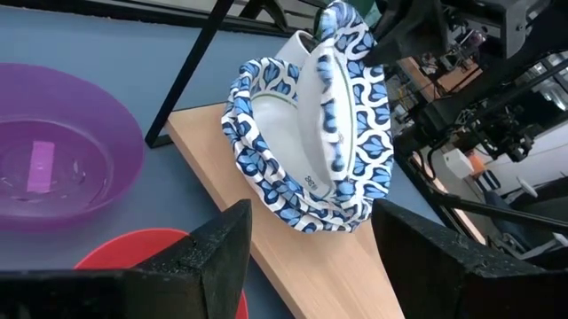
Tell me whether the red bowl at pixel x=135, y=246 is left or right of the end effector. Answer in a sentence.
To bring the tool in line with the red bowl at pixel x=135, y=246, nudge it left.
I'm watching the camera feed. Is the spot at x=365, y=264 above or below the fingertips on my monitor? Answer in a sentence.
In the frame, the spot at x=365, y=264 is below the fingertips.
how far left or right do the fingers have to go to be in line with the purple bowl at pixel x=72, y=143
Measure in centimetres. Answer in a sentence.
In the left-right direction, the purple bowl at pixel x=72, y=143 is displaced from the claw by 19.5 centimetres to the left.
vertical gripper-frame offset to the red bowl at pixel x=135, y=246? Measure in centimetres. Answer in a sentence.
In the gripper frame, the red bowl at pixel x=135, y=246's up/down displacement from the approach line is 6.6 centimetres down.
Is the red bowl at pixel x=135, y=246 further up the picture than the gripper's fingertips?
No.
